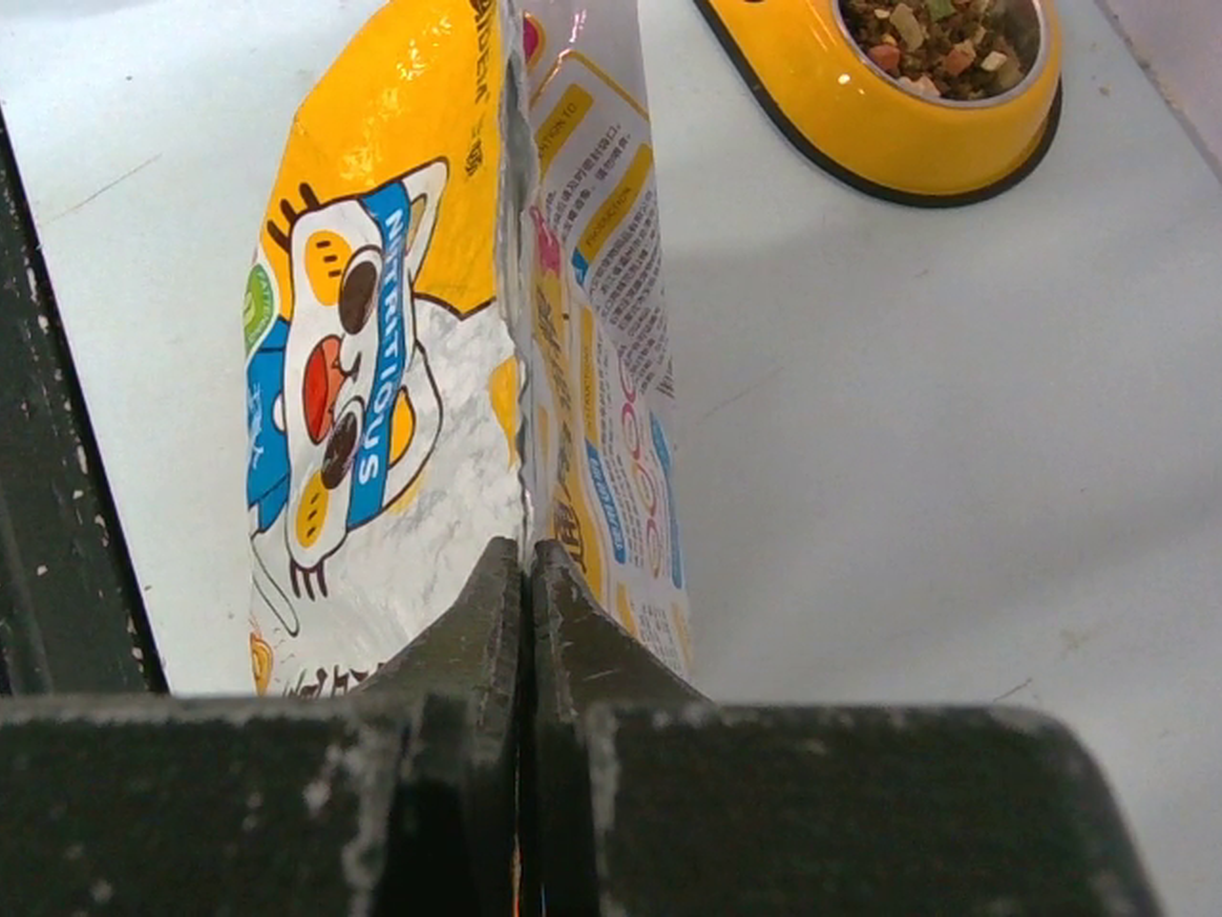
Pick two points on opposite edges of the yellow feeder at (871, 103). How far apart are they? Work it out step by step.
Actual span ~ 18.4 cm
Endpoints: (760, 103), (1060, 103)
Apparent span = 1060 - 760 = 300 px
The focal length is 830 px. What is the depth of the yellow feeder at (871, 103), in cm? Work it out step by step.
Depth = focal length * actual span / apparent span = 830 * 18.4 / 300 = 50.9 cm
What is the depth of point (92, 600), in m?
0.38
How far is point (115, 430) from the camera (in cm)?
40.9
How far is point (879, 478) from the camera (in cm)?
44.8
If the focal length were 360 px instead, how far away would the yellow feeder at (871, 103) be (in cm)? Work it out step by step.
Depth = focal length * actual span / apparent span = 360 * 18.4 / 300 = 22.1 cm
